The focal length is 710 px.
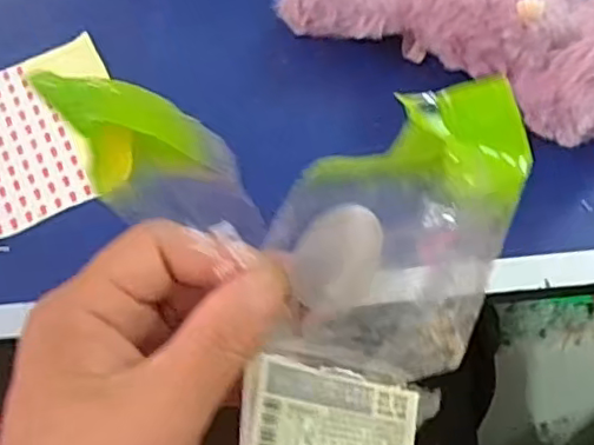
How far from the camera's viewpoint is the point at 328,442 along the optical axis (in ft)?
0.759

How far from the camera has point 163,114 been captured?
19.6 centimetres

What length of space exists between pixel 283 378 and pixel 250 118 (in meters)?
0.240

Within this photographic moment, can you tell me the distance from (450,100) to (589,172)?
203mm

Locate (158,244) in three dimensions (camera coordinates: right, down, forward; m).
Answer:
(-0.045, 0.007, 0.229)

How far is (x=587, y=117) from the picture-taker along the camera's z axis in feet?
1.187

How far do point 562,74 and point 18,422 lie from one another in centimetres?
29.7

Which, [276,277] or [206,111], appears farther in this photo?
[206,111]

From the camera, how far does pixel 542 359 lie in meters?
0.874

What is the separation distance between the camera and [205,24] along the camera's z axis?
1.557ft

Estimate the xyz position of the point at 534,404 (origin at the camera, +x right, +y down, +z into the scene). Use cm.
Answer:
(29.4, 22.6, 86.0)

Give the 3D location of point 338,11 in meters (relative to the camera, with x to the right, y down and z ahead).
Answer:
(0.025, -0.126, 0.426)

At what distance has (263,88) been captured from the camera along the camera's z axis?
44.7 centimetres

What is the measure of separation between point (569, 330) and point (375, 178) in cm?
74.3

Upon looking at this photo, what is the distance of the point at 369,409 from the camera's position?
245 millimetres

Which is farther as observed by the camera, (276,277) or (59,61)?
(59,61)

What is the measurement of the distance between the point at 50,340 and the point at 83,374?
0.015 m

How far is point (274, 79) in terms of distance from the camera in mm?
451

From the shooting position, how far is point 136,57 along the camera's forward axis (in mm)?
460

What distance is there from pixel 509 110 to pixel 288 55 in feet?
0.833
